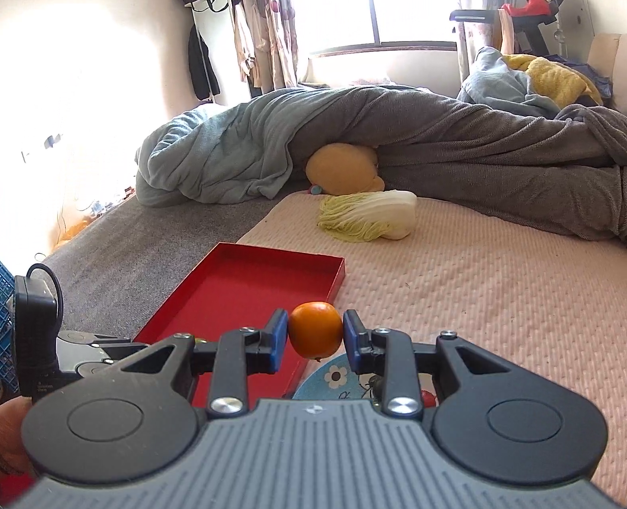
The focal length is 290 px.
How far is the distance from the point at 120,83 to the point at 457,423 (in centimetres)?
236.5

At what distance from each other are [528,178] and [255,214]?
1.986 feet

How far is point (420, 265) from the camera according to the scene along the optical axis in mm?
459

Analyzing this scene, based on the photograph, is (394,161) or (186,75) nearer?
(394,161)

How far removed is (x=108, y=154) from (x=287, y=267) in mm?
1864

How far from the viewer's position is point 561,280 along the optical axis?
0.357 meters

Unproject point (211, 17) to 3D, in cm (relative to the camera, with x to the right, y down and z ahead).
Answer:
(-85.9, -197.8, 180.3)

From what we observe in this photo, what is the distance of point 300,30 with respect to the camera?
1994 mm

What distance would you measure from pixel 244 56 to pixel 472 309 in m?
2.344

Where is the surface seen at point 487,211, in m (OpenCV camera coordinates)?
(0.358, -0.087, 0.538)

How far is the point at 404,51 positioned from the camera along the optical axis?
1818mm

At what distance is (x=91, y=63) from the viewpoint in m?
1.259

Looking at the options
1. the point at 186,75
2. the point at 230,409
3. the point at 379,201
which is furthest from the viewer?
the point at 186,75

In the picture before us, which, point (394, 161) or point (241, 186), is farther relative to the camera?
point (241, 186)

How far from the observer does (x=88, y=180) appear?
4.904 feet

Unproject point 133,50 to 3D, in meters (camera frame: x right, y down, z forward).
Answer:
(-1.326, -1.487, 1.500)

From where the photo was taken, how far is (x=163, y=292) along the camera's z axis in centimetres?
49.5

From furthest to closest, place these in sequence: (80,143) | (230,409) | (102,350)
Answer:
(80,143)
(102,350)
(230,409)

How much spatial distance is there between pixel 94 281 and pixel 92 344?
1.553 feet

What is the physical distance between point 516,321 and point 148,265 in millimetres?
689

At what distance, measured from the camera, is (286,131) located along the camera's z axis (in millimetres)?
679

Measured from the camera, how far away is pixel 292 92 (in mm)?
736

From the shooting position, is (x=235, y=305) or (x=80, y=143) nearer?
(x=235, y=305)
